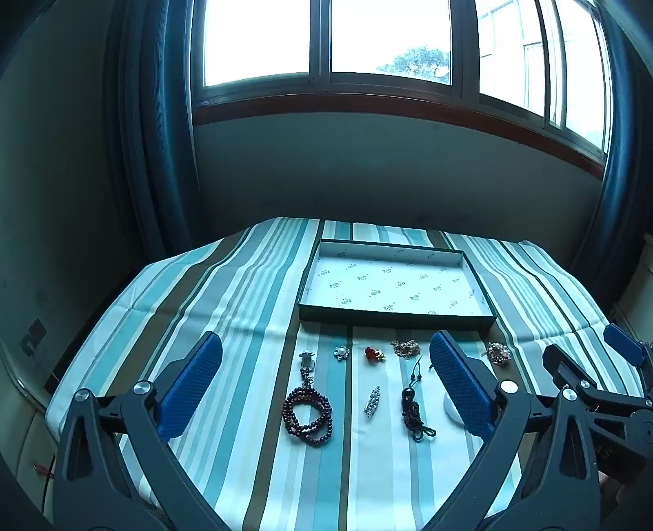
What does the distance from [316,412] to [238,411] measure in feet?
0.312

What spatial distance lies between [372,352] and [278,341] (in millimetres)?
136

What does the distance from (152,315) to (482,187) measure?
1.090 m

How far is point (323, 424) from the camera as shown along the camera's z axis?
0.244m

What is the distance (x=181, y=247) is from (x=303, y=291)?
25.25 inches

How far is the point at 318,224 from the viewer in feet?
2.341

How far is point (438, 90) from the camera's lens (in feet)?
2.416

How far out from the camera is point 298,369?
1.023 feet

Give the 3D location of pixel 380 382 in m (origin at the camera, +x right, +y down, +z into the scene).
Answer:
(0.070, 0.152, 0.294)

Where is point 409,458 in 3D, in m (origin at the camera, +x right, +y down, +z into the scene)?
(0.091, 0.213, 0.203)

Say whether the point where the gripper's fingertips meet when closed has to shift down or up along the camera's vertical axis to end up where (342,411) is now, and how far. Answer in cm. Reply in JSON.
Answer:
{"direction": "down", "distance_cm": 13.9}

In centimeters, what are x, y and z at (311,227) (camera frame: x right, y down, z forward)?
(-4.2, -10.3, 69.7)

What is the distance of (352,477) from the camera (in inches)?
7.47

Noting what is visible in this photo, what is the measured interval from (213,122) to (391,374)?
976 millimetres

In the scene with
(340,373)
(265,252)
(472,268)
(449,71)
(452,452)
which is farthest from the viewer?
(449,71)

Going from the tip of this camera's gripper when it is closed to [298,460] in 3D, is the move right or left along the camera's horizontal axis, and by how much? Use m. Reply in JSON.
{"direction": "left", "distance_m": 0.030}

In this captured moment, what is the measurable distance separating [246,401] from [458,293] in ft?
1.338

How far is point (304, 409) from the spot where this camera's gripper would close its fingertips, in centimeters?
19.1

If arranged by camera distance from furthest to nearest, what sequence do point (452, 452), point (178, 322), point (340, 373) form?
1. point (178, 322)
2. point (340, 373)
3. point (452, 452)

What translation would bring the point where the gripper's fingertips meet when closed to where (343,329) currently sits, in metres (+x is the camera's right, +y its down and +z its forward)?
(0.026, 0.063, 0.241)

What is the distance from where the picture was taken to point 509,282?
45.9 centimetres

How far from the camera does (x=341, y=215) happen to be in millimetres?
944

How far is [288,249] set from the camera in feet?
1.949

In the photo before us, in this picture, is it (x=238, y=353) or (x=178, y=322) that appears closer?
(x=238, y=353)

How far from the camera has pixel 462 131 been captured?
2.316ft

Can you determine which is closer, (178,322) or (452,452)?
(452,452)

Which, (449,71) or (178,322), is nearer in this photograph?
(178,322)
